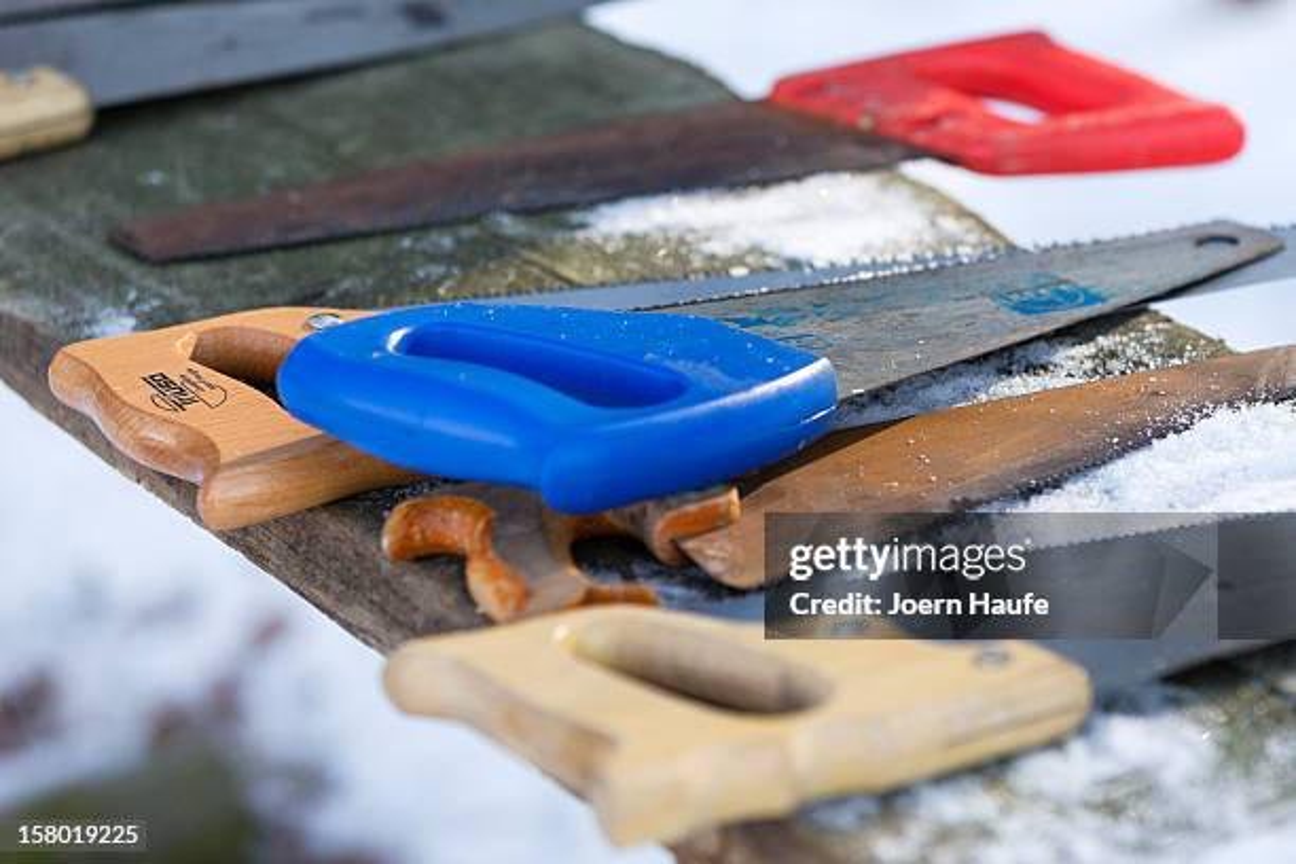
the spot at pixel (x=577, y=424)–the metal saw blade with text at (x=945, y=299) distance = 21.5 centimetres
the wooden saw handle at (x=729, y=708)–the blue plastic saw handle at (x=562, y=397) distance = 11.3 centimetres
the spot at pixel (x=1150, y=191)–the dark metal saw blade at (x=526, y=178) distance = 28.2 centimetres
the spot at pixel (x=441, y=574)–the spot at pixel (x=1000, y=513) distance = 17.0 centimetres
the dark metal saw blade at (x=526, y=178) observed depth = 123.9 centimetres
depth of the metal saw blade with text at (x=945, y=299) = 103.1 centimetres
